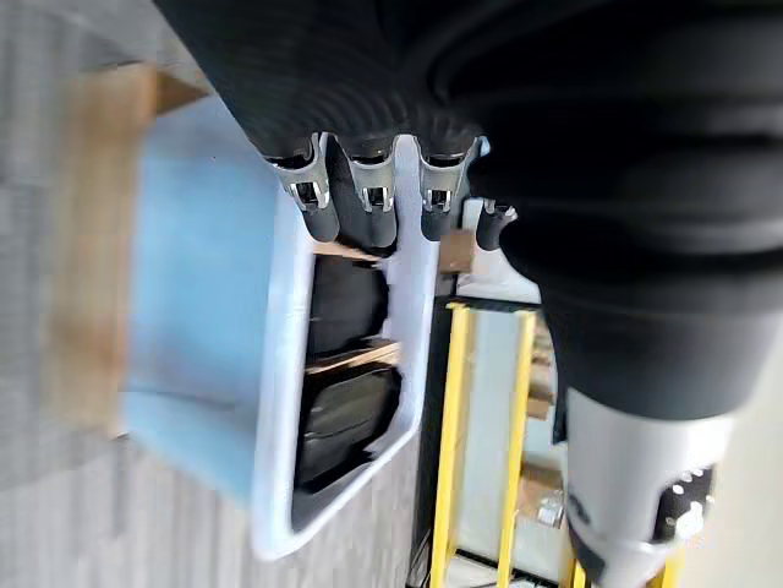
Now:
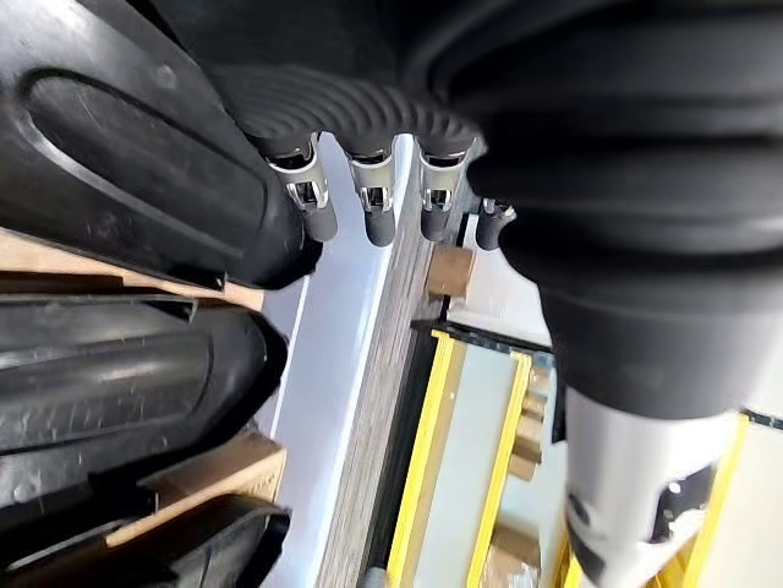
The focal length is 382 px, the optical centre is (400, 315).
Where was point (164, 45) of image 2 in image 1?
hidden
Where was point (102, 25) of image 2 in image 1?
hidden
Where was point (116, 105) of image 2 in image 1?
hidden
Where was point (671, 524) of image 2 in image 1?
on the gripper
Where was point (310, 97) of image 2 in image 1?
on the gripper
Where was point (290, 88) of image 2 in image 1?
on the gripper
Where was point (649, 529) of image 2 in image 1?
on the gripper
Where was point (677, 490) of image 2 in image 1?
on the gripper
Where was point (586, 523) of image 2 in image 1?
on the gripper
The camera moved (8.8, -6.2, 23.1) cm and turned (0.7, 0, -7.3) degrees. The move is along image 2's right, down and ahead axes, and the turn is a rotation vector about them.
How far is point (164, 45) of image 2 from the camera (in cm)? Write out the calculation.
In image 1: hidden, so can't triangulate
Estimated depth ≈ 30.3 cm
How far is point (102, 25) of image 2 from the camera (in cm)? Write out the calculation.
In image 1: hidden, so can't triangulate
Estimated depth ≈ 26.2 cm
